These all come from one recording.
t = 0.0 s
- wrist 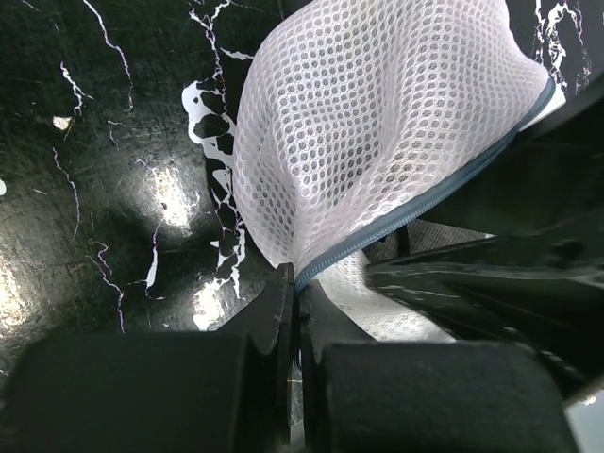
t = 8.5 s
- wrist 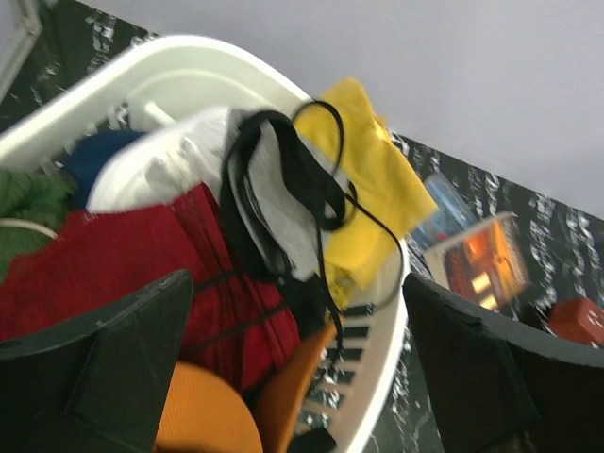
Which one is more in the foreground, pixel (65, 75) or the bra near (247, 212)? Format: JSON {"answer": "bra near (247, 212)"}
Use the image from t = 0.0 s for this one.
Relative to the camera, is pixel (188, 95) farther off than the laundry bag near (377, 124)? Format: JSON {"answer": true}
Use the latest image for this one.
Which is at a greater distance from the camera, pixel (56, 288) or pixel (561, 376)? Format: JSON {"answer": "pixel (56, 288)"}
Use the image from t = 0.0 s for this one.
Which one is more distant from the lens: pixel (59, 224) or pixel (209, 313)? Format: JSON {"answer": "pixel (209, 313)"}
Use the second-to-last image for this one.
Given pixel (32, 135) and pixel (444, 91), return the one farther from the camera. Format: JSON {"answer": "pixel (32, 135)"}
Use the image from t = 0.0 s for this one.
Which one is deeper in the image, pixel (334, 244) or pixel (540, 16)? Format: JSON {"answer": "pixel (540, 16)"}
